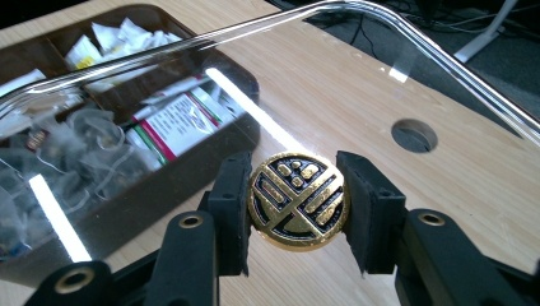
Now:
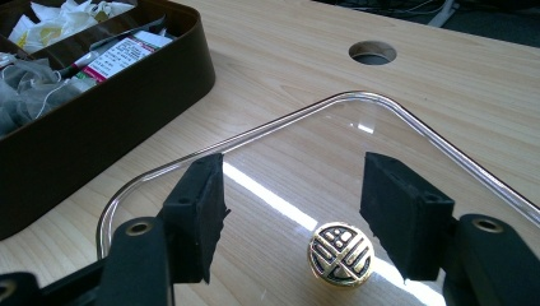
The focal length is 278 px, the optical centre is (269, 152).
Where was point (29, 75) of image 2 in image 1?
[96, 132]
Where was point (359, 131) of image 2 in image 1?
hidden
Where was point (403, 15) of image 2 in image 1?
[443, 30]
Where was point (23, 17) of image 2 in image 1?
[84, 37]
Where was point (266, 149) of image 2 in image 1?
hidden
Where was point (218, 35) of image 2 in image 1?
[265, 79]
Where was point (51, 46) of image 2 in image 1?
[114, 88]
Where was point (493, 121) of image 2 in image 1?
[518, 247]
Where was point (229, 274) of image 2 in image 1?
out of view
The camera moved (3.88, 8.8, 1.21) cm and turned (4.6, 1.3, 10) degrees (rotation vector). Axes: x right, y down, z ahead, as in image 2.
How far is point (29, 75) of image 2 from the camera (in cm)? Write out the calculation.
Match in image 1: (96, 132)
Lens distortion: small
Without the rotation = (96, 132) rotated by (-4.6, -1.3, -10) degrees = (88, 185)
Shift in y = 185 − 75 = 110 px
Pixels from centre = 185 − 152 = 33 px
Depth = (focal length × move down − pixels from centre × move ahead) / shift = (278 × 8.8 − 33 × 1.21) / 110 = (2446.4 − 39.93) / 110 = 2406.47 / 110 = 21.9 cm
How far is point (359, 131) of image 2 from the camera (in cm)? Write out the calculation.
Match in image 1: hidden, so can't triangulate
Depth by eye ≈ 22.8 cm
